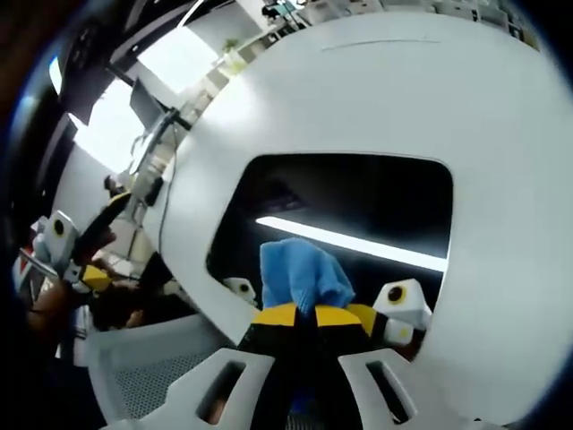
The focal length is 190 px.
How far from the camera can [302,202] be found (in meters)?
0.17

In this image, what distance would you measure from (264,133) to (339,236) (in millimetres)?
201

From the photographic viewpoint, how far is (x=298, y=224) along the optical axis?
16.1 cm

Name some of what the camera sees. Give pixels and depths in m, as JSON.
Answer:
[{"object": "blue cleaning cloth", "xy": [303, 273], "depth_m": 0.110}]

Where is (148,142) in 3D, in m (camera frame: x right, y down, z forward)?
(-0.616, -0.317, 0.553)

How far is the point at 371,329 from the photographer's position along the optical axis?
0.10 m

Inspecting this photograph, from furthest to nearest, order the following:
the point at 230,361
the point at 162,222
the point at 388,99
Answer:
1. the point at 162,222
2. the point at 388,99
3. the point at 230,361

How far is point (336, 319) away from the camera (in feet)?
0.28

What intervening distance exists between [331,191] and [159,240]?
367 millimetres

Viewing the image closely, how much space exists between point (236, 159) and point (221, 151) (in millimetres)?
73

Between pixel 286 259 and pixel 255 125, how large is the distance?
255 millimetres

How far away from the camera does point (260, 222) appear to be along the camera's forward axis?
18.5cm

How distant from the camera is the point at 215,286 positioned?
0.622 feet

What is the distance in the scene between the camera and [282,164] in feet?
0.67

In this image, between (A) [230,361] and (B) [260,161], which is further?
(B) [260,161]

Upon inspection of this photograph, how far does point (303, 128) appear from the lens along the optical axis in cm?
21.9

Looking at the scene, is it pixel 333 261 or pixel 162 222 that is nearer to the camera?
pixel 333 261

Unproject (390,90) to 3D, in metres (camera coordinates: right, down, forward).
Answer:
(0.118, -0.163, 0.175)
